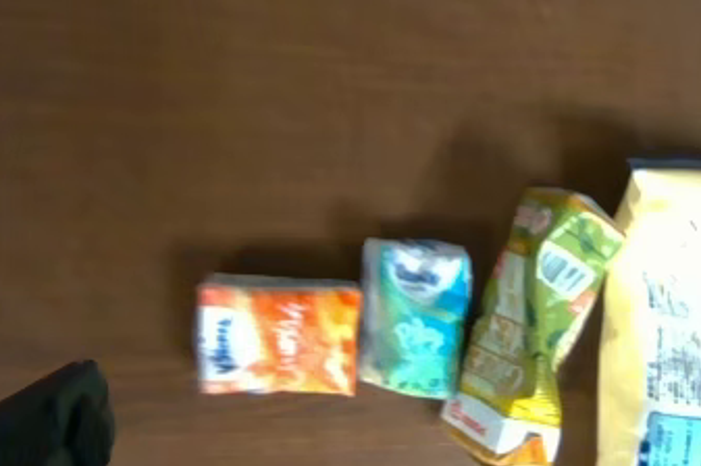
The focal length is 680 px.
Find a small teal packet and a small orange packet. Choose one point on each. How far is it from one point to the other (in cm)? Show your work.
Small teal packet: pixel (417, 269), depth ≈ 33.2 cm
Small orange packet: pixel (277, 323), depth ≈ 31.4 cm
Offset in the image plane ≈ 6.8 cm
Depth offset = 33.2 − 31.4 = 1.8 cm
Straight-line distance = √(offset in the image plane² + depth offset²) = √(6.8² + 1.8²) = 7.0 cm
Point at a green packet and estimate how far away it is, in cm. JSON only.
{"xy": [564, 240], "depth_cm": 32.2}
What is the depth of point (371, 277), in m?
0.329
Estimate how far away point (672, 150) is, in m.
0.401
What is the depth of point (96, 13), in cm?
34.3
